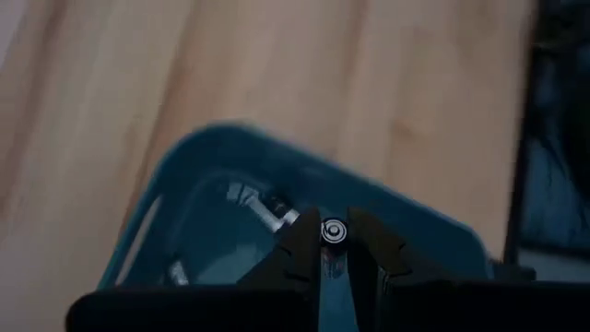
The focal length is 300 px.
**What's nearer the camera in this picture, the spot at pixel <265, 111> or the small silver battery located at <333, 230>?
A: the small silver battery located at <333, 230>
B: the spot at pixel <265, 111>**
A

**depth from camera for the spot at pixel <272, 112>
A: 9.2 inches
B: 2.0 inches
C: 1.0 inches
D: 4.3 inches**
A

**Where along the depth axis is the spot at pixel <500, 79>, counting from the camera?
A: 24.3 inches
B: 12.2 inches**
B

**whats closer to the camera the spot at pixel <493, 130> or the spot at pixel <88, 127>
A: the spot at pixel <88, 127>
B: the spot at pixel <493, 130>**
A

**Estimate the extra distance from the camera to the spot at pixel <473, 160> compared with the spot at pixel <407, 256>.
A: 24.6 inches
B: 14.7 inches
C: 8.8 inches
D: 5.3 inches**
C

